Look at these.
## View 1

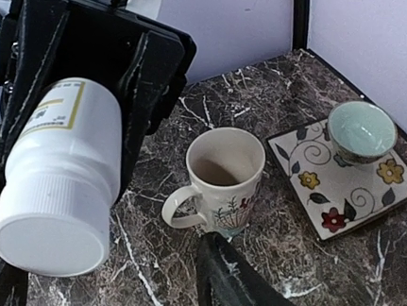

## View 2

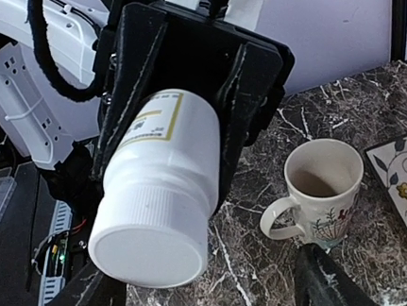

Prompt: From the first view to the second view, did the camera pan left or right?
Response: Left.

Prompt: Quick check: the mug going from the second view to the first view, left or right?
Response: Left.

